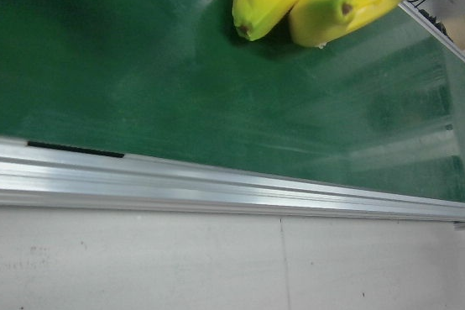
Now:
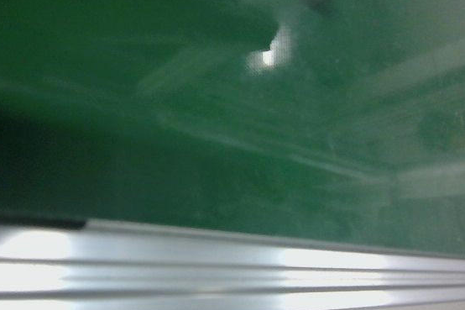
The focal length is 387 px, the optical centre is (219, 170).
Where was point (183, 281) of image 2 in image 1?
[164, 181]
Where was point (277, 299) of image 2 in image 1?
[211, 194]
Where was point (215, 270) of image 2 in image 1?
[178, 178]
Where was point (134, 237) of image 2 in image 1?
[141, 161]
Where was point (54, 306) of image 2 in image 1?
[111, 186]
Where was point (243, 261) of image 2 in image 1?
[192, 175]
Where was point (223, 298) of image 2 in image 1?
[183, 190]
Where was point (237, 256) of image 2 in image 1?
[189, 172]
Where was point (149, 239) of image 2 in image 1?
[147, 162]
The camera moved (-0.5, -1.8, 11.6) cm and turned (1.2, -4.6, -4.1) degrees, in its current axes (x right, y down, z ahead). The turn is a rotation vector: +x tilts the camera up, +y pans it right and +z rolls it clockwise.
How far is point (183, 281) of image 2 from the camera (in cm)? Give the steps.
Match in image 1: (164, 181)
Lens distortion: small
Without the rotation = (164, 181) rotated by (-1.2, 4.6, 4.1) degrees = (194, 186)
Disparity in y = 186 - 281 = -95 px
Pixels from centre = 186 - 170 = 16 px
Depth = (focal length * move down - pixels from centre * move ahead) / disparity = (387 * (-1.8) - 16 * 11.6) / (-95) = (-696.6 - 185.6) / (-95) = -882.2 / (-95) = 9.3 cm
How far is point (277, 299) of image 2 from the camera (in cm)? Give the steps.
Match in image 1: (211, 194)
Lens distortion: small
Without the rotation = (211, 194) rotated by (-1.2, 4.6, 4.1) degrees = (240, 203)
Disparity in y = 203 - 299 = -96 px
Pixels from centre = 203 - 170 = 33 px
Depth = (focal length * move down - pixels from centre * move ahead) / disparity = (387 * (-1.8) - 33 * 11.6) / (-96) = (-696.6 - 382.8) / (-96) = -1079.4 / (-96) = 11.2 cm
